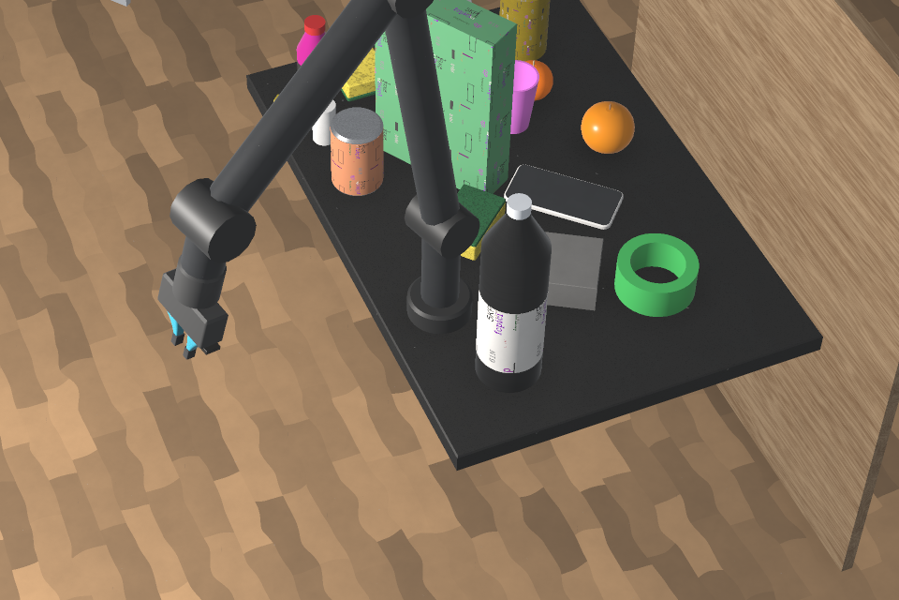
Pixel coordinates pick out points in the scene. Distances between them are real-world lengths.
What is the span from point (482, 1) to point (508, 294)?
1.713 metres

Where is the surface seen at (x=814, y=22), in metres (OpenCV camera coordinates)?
(0.501, -0.380, 2.974)

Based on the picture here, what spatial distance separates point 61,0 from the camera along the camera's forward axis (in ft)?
14.041

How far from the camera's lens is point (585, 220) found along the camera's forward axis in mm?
3043

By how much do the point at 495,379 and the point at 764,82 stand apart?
67.4 cm

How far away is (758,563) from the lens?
3.412 meters

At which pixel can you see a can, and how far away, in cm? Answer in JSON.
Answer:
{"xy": [357, 151], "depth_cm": 300.5}

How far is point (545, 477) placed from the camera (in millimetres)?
3516

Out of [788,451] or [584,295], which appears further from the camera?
[788,451]

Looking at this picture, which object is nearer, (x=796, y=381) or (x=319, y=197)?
(x=319, y=197)

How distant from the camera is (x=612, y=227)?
304.7 centimetres

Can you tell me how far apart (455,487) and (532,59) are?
71.3cm

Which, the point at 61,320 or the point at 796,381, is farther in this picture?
the point at 61,320

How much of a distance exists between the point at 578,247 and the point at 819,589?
0.785 m

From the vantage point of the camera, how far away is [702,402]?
3629mm

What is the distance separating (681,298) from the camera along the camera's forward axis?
2921 mm

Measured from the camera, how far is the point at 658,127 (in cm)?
318.6

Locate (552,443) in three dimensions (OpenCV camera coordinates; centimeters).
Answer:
(17.0, 23.7, 356.3)
